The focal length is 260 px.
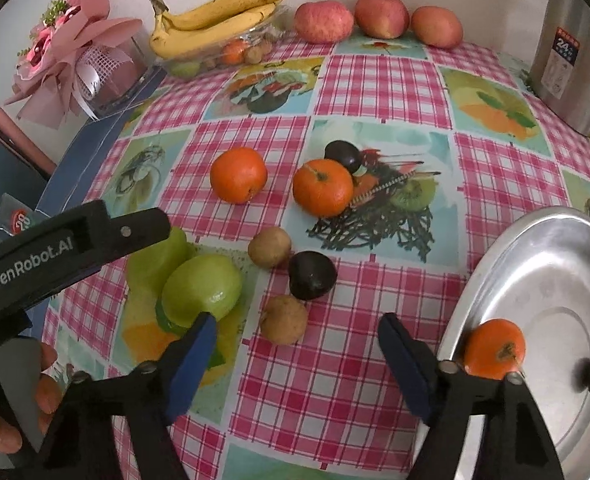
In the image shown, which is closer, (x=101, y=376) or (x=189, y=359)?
(x=189, y=359)

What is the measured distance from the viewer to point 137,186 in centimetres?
22.6

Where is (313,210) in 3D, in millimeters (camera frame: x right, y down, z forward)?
(11, -18, 151)

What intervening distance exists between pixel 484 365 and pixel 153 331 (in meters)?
0.211

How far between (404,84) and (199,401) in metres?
0.316

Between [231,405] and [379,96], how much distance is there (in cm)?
27.0

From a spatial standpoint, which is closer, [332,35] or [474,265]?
[474,265]

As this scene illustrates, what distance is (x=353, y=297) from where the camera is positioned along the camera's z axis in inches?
5.54

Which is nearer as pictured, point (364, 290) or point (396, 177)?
point (364, 290)

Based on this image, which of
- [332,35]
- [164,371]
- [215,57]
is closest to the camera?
[164,371]

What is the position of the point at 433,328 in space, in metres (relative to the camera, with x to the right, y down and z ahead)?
(0.079, 0.049, 0.122)

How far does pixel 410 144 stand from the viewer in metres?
0.173

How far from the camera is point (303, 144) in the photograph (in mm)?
194

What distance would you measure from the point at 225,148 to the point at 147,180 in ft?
0.300

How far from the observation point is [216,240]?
0.176m

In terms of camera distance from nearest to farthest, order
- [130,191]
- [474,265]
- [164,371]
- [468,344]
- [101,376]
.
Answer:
[164,371] → [468,344] → [474,265] → [101,376] → [130,191]

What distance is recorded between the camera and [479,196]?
144mm

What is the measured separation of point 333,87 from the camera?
0.216m

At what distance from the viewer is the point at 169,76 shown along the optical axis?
0.338 m

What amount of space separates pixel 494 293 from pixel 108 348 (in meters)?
0.288

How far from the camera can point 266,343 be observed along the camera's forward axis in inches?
5.54

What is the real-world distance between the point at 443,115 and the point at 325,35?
192 millimetres

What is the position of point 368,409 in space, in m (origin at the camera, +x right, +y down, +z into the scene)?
(0.040, 0.093, 0.113)
